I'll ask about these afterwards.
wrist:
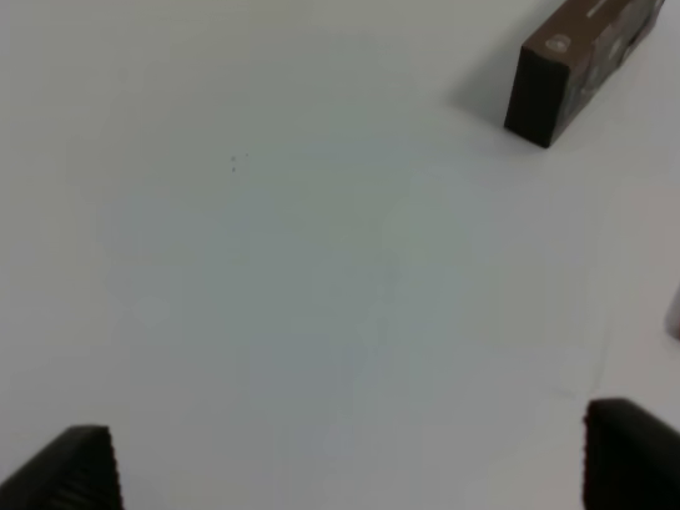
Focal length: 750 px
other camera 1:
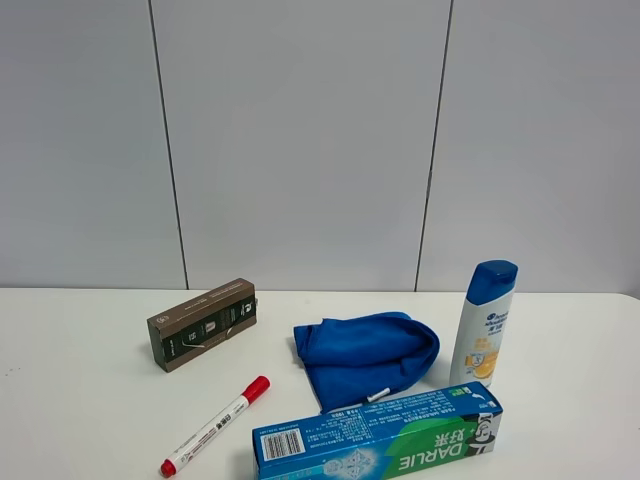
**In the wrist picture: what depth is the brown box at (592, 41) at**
Close to 442mm.

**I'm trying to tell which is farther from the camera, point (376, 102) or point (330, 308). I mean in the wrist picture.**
point (376, 102)

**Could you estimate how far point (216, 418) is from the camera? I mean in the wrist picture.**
It's roughly 379mm from the lens.

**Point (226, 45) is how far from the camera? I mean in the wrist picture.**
I'd say 541mm.

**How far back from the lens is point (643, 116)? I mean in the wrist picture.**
About 503mm from the camera.

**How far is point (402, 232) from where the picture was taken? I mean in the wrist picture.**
I'd say 447mm.

